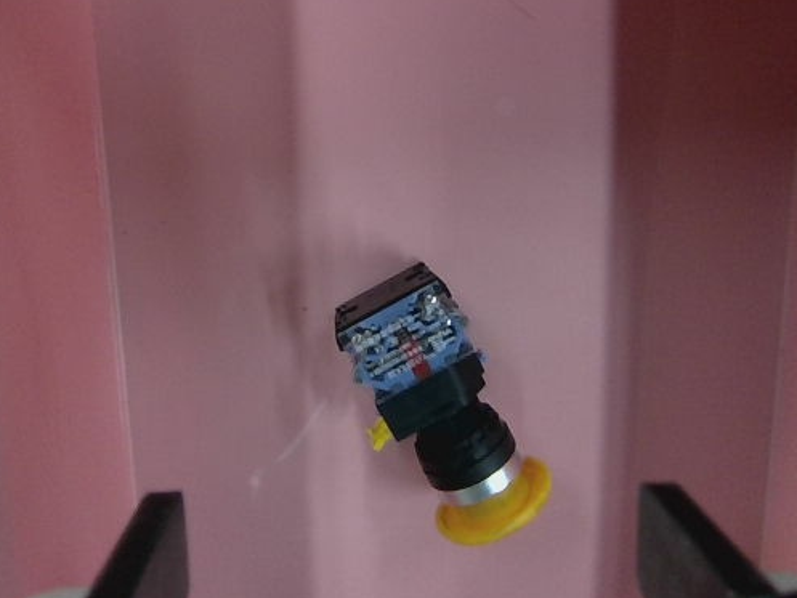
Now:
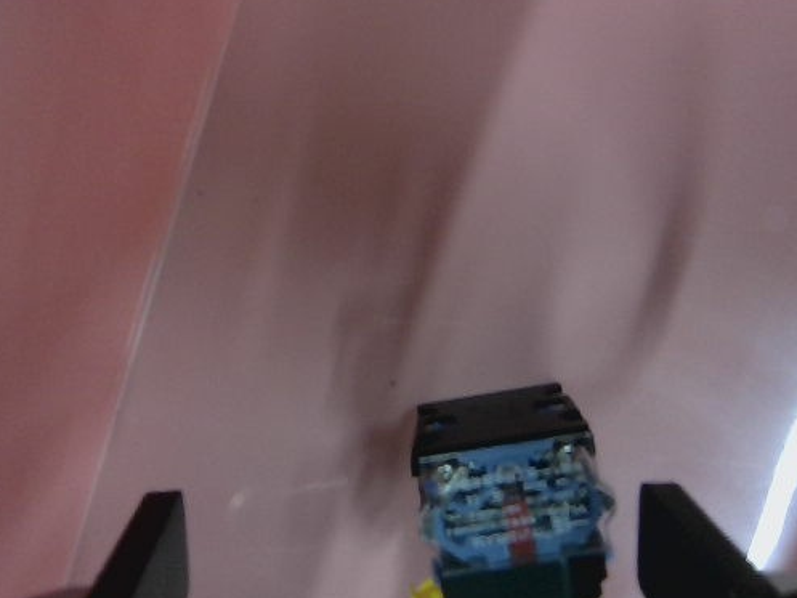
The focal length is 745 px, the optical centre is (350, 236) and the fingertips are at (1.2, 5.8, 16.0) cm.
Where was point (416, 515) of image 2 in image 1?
[351, 375]
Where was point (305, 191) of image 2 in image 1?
[194, 206]
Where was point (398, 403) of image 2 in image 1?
[314, 320]
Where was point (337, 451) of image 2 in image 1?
[290, 360]
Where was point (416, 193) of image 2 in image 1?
[269, 179]
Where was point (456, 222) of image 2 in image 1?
[304, 188]
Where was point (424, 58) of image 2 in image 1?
[239, 88]
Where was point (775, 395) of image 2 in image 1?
[553, 218]
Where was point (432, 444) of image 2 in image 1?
[344, 325]
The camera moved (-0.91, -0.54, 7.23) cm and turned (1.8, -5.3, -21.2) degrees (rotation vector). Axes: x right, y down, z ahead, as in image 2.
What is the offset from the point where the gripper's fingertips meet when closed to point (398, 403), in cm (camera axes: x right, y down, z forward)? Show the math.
Same point in image 1: (314, 320)
Lens distortion: small
Without the rotation = (314, 320) rotated by (-1.8, 5.3, 21.2) degrees = (349, 337)
Shift in y = 337 − 403 = -66 px
Pixels from centre = 337 − 236 = 101 px
Depth = (focal length × move down − pixels from centre × move ahead) ÷ shift = (745 × (-0.54) − 101 × 7.23) ÷ (-66) = (-402.3 − 730.23) ÷ (-66) = -1132.53 ÷ (-66) = 17.2 cm
Right of the camera = (x − centre x) × depth ÷ focal length = (398 − 350) × 17.2 ÷ 745 = 1.1 cm
Down from the camera = (y − centre y) × depth ÷ focal length = (403 − 236) × 17.2 ÷ 745 = 3.9 cm
From the fingertips = (right, down, depth) − fingertips = (1.1, 3.9, 17.2) − (1.2, 5.8, 16.0) = (-0.1, -1.9, 1.2) cm
Would closing now pinch that exact spot? no
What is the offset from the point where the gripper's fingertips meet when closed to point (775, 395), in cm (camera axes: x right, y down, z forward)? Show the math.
Same point in image 1: (553, 218)
Lens distortion: small
Without the rotation = (553, 218) rotated by (-1.8, 5.3, 21.2) degrees = (616, 331)
Shift in x = 616 − 775 = -159 px
Pixels from centre = 616 − 350 = 266 px
Depth = (focal length × move right − pixels from centre × move ahead) ÷ shift = (745 × (-0.91) − 266 × 7.23) ÷ (-159) = (-677.95 − 1923.18) ÷ (-159) = -2601.13 ÷ (-159) = 16.4 cm
Right of the camera = (x − centre x) × depth ÷ focal length = (775 − 350) × 16.4 ÷ 745 = 9.4 cm
Down from the camera = (y − centre y) × depth ÷ focal length = (395 − 236) × 16.4 ÷ 745 = 3.5 cm
From the fingertips = (right, down, depth) − fingertips = (9.4, 3.5, 16.4) − (1.2, 5.8, 16.0) = (8.2, -2.3, 0.4) cm
Would closing now pinch that exact spot? no
